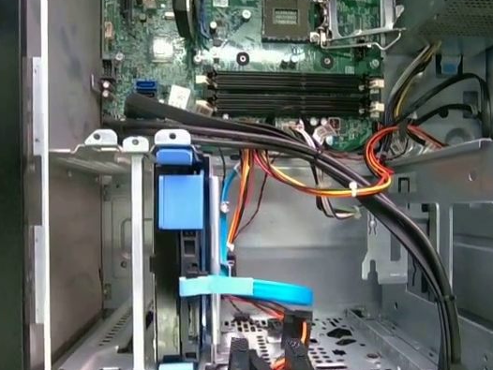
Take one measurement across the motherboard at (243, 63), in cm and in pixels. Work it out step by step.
Actual span ≈ 24.1 cm
Opposite edges: (103, 61), (382, 65)
Span in pixels = √((382 - 103)² + (65 - 61)²) = 279 px
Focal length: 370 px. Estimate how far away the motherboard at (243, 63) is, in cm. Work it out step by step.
Distance = focal length × actual span / span in pixels = 370 × 24.1 / 279 = 32.0 cm
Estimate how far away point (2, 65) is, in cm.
15.8
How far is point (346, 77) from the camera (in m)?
0.324
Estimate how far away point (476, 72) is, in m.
0.345
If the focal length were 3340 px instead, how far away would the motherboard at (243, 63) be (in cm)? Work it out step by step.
Distance = focal length × actual span / span in pixels = 3340 × 24.1 / 279 = 288.5 cm
